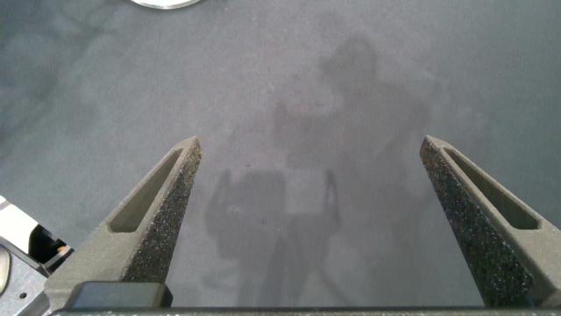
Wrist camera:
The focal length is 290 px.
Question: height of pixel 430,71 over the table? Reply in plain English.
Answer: Its height is 0 mm.

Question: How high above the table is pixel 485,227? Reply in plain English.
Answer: It's 205 mm up.

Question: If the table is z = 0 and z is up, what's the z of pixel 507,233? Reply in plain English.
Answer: It's 213 mm up.

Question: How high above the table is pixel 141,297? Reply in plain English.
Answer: Its height is 221 mm.

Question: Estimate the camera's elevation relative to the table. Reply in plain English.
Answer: The camera is at 286 mm.

